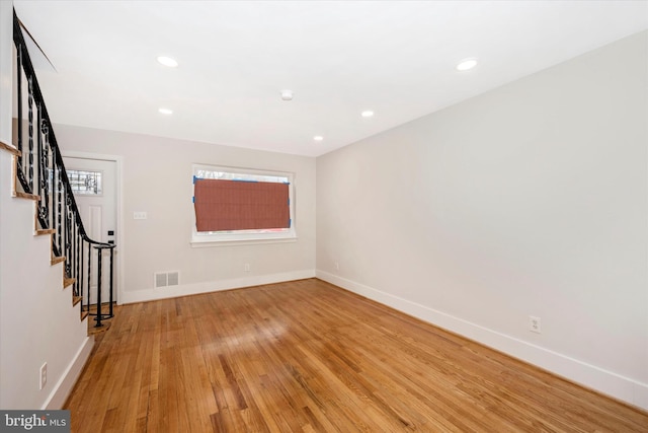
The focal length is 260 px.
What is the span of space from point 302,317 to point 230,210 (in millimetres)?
2341

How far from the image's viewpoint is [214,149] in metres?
4.46

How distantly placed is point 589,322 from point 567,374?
0.46m

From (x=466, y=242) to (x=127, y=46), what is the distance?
3.43 meters

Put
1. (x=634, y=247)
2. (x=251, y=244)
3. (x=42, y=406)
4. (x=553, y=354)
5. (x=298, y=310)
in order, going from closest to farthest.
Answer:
(x=42, y=406) < (x=634, y=247) < (x=553, y=354) < (x=298, y=310) < (x=251, y=244)

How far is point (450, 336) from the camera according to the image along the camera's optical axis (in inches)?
112

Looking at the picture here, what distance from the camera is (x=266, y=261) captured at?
4.93 m

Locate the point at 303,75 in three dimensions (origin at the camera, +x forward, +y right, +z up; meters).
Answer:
(2.29, -0.18, 1.23)

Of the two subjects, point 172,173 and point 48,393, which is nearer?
point 48,393

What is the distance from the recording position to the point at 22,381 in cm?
132

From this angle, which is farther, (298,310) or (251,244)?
(251,244)

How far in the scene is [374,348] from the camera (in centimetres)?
257

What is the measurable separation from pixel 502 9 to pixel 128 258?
4900mm

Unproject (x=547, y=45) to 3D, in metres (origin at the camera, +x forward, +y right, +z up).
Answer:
(1.91, 1.62, 1.24)

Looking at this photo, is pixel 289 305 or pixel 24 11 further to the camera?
pixel 289 305

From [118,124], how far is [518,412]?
16.7 feet

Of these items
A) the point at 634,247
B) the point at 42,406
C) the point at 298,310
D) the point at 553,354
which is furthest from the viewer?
the point at 298,310

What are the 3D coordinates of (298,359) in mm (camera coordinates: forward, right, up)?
(2369, -233, -1291)

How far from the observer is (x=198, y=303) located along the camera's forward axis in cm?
387

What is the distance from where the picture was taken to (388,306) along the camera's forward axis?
3.72m

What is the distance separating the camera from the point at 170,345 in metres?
2.63

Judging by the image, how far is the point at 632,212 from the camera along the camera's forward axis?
181cm

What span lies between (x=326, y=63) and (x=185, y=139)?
308cm
